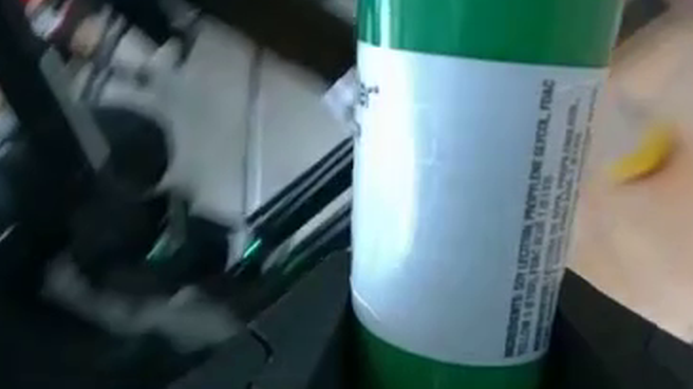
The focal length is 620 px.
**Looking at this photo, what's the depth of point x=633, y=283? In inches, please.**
10.8 in

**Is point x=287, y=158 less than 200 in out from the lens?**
Yep

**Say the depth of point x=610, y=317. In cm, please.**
7.7 cm

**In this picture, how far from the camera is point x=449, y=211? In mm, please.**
70 mm

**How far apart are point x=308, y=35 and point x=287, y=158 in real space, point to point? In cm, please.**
224.1 cm

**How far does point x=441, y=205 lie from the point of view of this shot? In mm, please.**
70 mm

